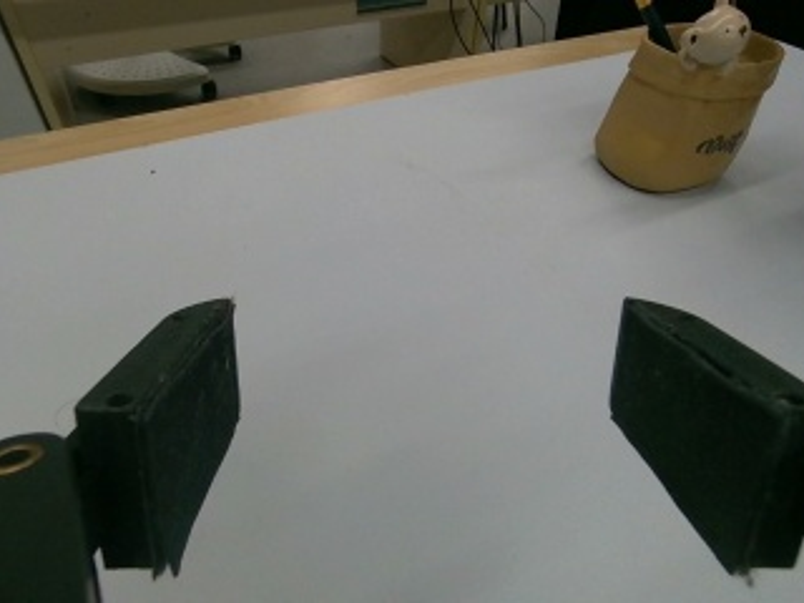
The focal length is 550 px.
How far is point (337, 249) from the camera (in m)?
0.293
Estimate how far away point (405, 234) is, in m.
0.302
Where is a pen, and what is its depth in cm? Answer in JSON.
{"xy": [657, 28], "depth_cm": 30.6}
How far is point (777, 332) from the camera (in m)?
0.251
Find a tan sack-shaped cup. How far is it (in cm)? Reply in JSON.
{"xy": [674, 129], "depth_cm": 30.6}
